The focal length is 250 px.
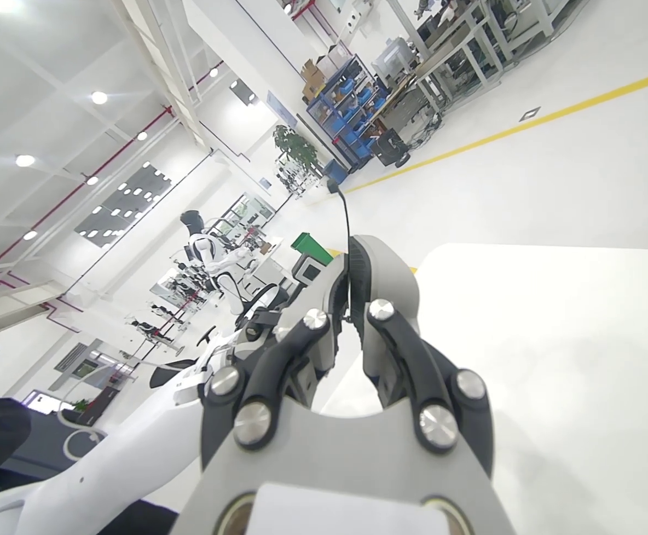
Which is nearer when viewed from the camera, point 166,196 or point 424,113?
point 424,113

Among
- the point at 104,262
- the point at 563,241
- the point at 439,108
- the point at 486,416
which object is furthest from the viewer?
the point at 104,262

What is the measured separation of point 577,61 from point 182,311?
270.49 inches

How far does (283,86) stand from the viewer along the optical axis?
4.365 metres

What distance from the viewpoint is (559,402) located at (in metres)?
0.249

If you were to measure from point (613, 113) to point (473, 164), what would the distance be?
85.1 centimetres

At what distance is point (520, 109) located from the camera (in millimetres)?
1887

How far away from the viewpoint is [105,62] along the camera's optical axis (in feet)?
13.709

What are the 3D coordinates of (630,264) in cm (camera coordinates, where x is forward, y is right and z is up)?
(25.9, 37.1, 0.4)

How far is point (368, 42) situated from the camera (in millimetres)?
4243

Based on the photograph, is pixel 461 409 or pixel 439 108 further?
pixel 439 108

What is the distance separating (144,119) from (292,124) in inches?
145.18

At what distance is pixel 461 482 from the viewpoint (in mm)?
49

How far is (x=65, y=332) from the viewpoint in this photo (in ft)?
18.977

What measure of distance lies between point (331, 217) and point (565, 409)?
156.66 inches

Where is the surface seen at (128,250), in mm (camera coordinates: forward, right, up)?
(5971, -4339, 420)

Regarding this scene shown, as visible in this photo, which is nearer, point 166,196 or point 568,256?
point 568,256

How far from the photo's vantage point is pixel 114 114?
5.069 m

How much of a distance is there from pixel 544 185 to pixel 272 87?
470.7 centimetres

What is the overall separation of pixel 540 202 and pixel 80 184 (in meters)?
7.851

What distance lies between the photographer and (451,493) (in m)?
0.048

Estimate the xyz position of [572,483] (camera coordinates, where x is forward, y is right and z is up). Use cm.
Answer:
(21.3, 22.7, -19.7)

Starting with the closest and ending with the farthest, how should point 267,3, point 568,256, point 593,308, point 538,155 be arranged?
1. point 593,308
2. point 568,256
3. point 538,155
4. point 267,3
